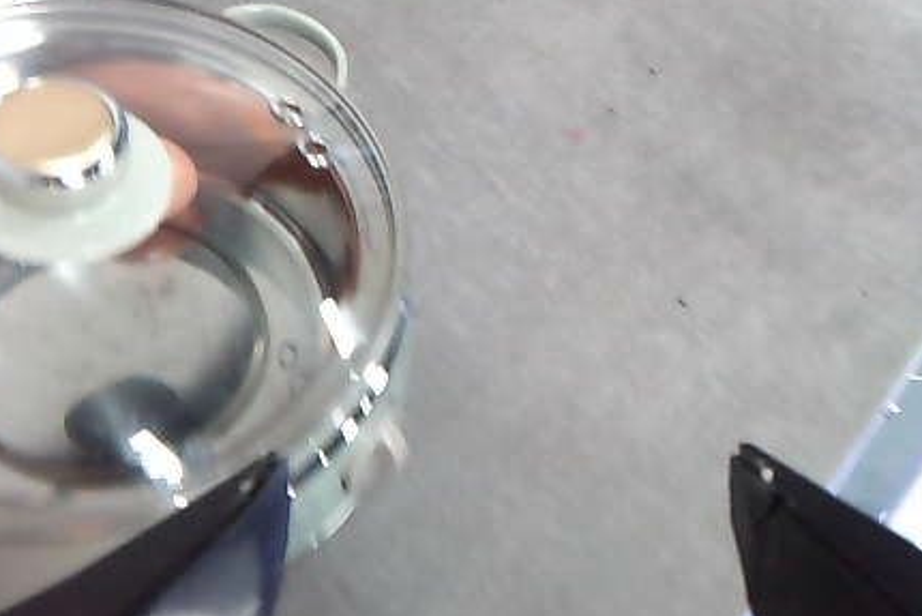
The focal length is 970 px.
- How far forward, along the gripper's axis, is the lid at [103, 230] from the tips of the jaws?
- 19.2 centimetres
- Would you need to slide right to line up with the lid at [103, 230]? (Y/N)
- N
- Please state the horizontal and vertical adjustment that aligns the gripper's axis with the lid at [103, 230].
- left by 13.3 centimetres / down by 2.4 centimetres
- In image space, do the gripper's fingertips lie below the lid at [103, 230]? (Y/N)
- Y
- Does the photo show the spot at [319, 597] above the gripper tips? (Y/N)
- N
